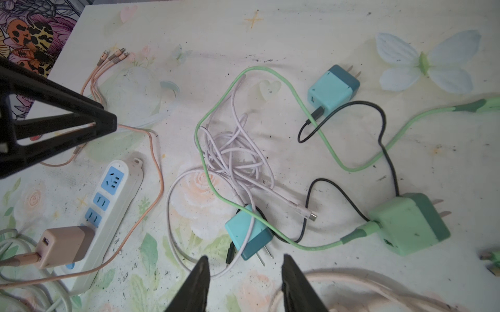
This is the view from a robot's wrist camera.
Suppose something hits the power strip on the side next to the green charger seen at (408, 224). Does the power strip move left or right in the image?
left
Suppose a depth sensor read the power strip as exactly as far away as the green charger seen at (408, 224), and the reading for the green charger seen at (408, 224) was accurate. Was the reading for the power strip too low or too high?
too low
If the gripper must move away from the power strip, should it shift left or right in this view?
right
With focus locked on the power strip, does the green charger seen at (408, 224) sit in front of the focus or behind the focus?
in front of the focus
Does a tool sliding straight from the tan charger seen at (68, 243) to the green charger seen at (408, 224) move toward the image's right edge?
yes
